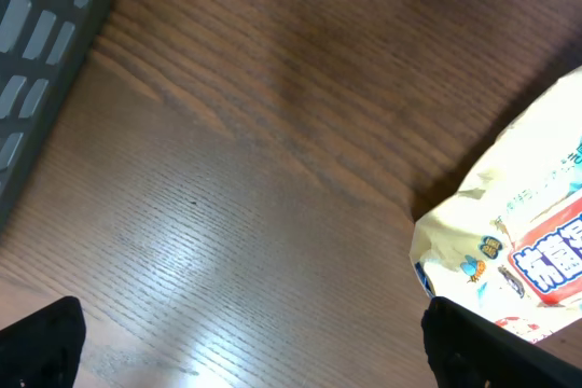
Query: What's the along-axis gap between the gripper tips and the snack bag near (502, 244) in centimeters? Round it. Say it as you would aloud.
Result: eleven centimetres
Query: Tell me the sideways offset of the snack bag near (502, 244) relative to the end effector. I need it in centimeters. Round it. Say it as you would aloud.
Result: right by sixteen centimetres
